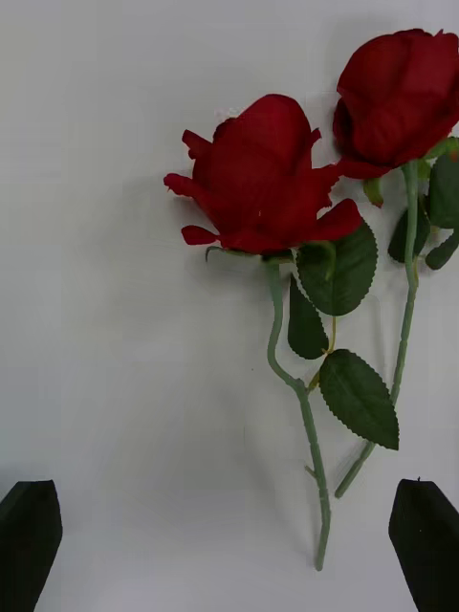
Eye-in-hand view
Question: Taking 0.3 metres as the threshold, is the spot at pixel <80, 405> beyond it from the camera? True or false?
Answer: false

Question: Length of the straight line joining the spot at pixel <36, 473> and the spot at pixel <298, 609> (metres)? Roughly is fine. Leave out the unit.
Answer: 0.22

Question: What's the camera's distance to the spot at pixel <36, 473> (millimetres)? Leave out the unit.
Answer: 206

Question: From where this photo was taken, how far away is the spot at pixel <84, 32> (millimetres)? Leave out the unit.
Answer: 189

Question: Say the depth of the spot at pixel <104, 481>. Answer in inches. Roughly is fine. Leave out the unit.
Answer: 9

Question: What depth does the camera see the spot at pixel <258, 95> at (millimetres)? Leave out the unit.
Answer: 222

